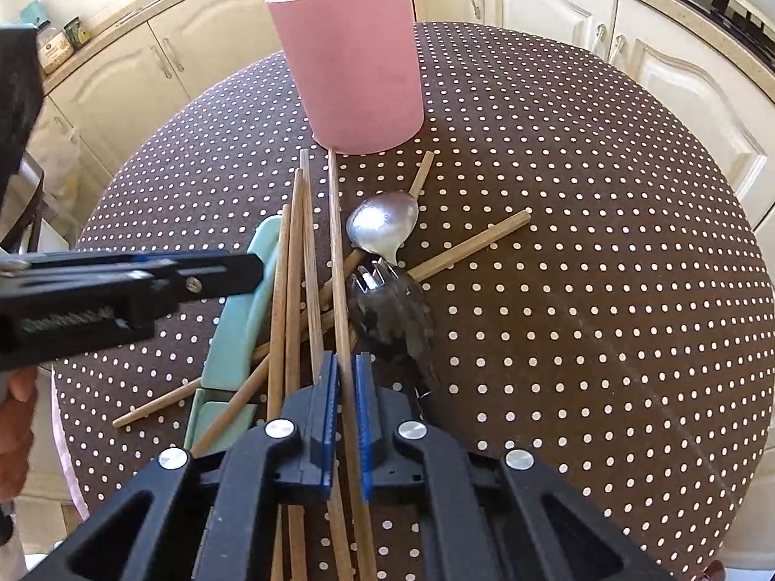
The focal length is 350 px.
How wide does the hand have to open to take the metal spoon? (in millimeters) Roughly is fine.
29mm

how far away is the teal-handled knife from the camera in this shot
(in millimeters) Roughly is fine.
151mm

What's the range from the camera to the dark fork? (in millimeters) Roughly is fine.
133mm

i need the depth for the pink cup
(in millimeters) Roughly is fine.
153mm

